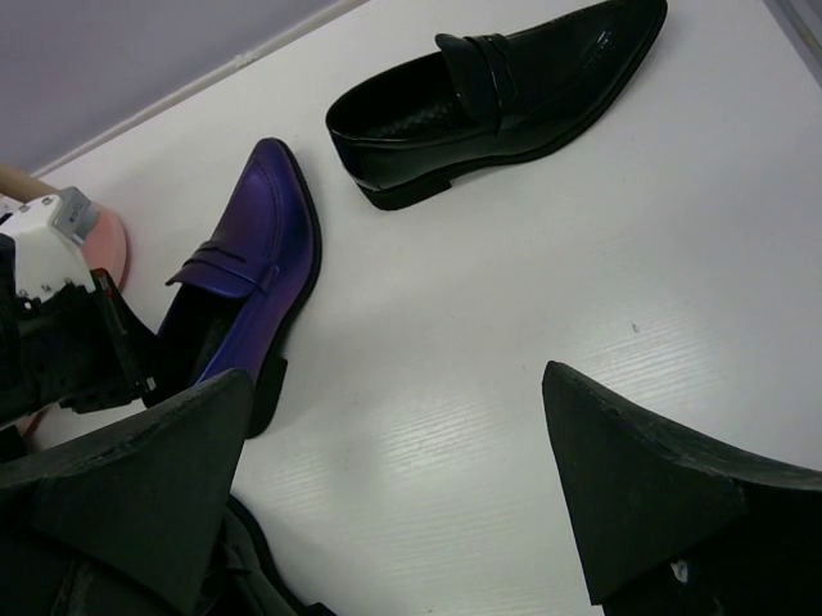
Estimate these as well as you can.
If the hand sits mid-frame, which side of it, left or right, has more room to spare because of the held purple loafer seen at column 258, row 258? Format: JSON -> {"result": "right"}
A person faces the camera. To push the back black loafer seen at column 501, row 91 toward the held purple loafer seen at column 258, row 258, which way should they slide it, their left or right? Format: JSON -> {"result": "right"}
